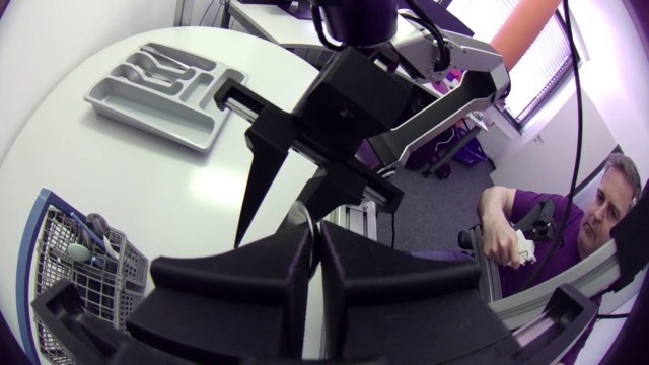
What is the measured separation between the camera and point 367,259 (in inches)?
2.13

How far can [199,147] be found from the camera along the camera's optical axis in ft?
1.284

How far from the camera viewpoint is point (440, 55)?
16.0 cm

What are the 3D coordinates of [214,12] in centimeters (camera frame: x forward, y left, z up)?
(113.9, 64.7, 98.6)

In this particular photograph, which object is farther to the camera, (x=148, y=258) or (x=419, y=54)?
(x=148, y=258)

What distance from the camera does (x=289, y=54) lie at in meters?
0.793

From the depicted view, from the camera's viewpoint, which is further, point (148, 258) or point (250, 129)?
point (148, 258)

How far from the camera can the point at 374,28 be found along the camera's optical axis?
0.128 m

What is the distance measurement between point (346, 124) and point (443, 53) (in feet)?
0.367

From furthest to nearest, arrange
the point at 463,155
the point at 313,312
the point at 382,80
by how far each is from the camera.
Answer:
the point at 463,155, the point at 313,312, the point at 382,80

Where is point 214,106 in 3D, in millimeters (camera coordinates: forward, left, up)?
(501, 240, 140)

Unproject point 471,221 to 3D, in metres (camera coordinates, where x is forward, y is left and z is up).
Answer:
(1.911, -1.597, -0.573)

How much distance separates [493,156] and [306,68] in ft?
11.319

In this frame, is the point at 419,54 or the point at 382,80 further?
the point at 419,54

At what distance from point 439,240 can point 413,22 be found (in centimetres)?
184.9

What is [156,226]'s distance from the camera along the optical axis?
0.308 m

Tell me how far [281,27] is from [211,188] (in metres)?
0.881

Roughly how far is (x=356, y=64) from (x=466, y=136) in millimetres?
1932

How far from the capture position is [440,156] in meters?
1.930

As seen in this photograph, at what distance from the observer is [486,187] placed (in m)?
2.508

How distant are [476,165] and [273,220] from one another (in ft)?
10.806

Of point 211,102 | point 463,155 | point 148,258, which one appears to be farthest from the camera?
point 463,155

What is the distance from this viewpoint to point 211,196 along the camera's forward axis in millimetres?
383
